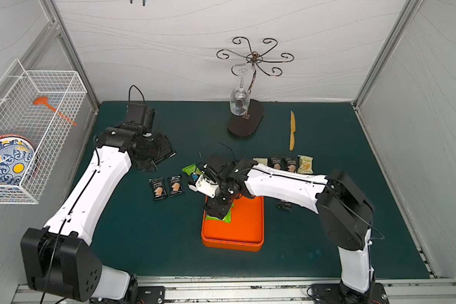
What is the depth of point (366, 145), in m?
1.108
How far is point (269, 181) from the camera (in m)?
0.596
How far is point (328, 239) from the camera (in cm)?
52.9
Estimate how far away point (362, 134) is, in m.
1.146
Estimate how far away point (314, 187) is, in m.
0.533
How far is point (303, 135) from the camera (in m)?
1.122
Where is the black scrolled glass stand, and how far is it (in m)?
(244, 126), 1.155 m
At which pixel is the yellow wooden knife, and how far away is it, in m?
(292, 123), 1.165 m
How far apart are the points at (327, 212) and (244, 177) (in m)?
0.200
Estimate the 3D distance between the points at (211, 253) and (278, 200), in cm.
34.5
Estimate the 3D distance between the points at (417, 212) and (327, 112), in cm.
48.7
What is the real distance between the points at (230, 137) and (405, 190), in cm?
66.4
